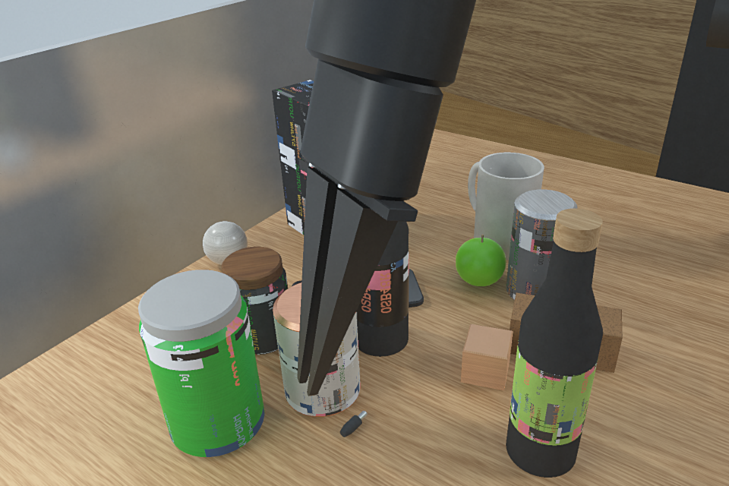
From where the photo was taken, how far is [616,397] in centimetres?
59.1

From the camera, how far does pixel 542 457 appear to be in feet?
1.661

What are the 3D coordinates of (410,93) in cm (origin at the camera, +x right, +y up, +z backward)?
(1.9, 6.4, -26.3)

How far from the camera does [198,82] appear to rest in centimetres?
103.1

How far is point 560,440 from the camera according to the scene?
1.620 ft

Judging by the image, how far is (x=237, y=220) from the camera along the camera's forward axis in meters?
1.200

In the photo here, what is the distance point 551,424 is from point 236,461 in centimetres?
26.9

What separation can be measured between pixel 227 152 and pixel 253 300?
0.576 m

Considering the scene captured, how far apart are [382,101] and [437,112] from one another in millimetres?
29

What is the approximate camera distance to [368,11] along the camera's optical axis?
0.255 m

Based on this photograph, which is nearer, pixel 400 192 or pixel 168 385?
pixel 400 192

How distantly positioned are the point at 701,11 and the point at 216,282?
1448 mm

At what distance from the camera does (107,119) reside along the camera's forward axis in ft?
3.001

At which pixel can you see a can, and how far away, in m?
(533, 238), 0.663 m

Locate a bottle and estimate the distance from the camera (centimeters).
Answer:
[557, 353], 44.8 centimeters

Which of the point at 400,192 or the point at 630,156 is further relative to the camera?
the point at 630,156

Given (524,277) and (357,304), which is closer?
(357,304)

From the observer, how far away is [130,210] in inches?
39.14

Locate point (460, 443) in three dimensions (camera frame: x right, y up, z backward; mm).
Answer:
(85, -178, -551)
